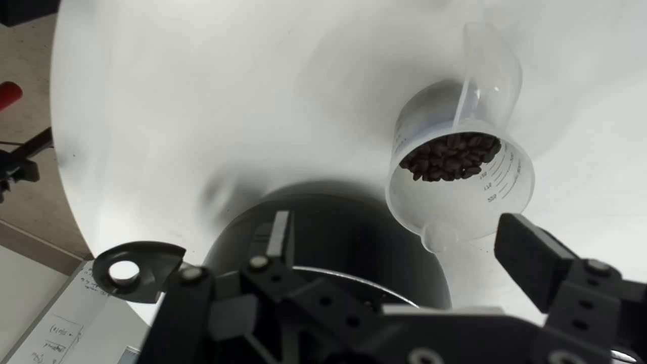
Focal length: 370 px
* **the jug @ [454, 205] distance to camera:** 27.2 cm
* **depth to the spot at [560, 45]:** 24.8 cm
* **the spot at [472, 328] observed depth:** 9.1 cm
